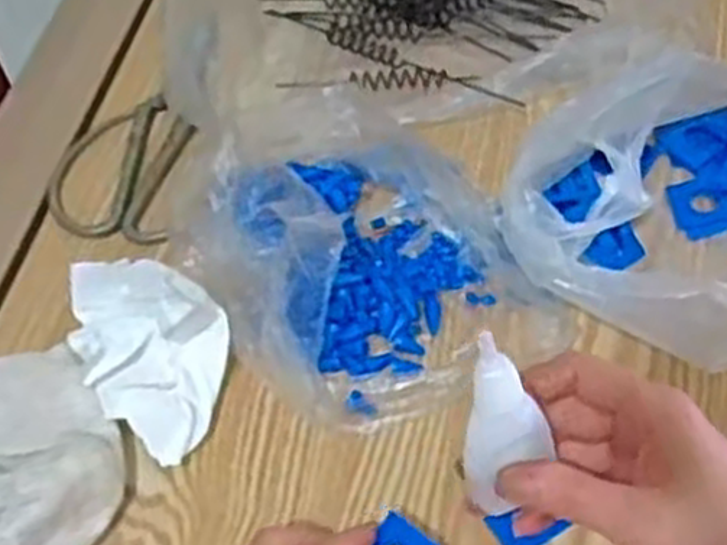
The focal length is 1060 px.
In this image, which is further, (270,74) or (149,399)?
(270,74)

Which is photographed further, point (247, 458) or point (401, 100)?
point (401, 100)

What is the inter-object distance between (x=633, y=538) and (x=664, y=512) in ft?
0.047

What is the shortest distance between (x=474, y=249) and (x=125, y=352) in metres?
0.184

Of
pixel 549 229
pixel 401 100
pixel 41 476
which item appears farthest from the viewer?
pixel 401 100

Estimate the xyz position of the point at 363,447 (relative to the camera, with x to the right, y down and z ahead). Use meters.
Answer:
(0.001, 0.086, 0.535)

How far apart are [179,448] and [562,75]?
0.322m

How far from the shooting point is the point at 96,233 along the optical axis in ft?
2.068

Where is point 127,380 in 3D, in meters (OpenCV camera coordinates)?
(-0.111, 0.052, 0.545)

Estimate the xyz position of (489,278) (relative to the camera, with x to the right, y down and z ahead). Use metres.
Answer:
(0.069, 0.003, 0.578)

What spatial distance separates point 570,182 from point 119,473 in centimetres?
28.7

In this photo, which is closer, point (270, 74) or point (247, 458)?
point (247, 458)

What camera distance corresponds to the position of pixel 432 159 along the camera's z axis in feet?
1.927

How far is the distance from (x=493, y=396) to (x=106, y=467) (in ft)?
0.710

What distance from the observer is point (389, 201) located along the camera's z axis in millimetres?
630

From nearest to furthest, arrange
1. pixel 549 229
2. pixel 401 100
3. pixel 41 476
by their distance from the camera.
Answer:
pixel 41 476 < pixel 549 229 < pixel 401 100

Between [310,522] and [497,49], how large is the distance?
33.8 centimetres

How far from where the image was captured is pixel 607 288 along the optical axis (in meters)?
0.520

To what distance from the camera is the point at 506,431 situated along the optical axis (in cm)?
38.0

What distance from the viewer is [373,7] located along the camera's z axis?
0.721 metres

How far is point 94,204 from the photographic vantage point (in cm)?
64.4

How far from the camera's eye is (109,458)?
518mm

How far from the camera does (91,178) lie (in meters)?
0.658
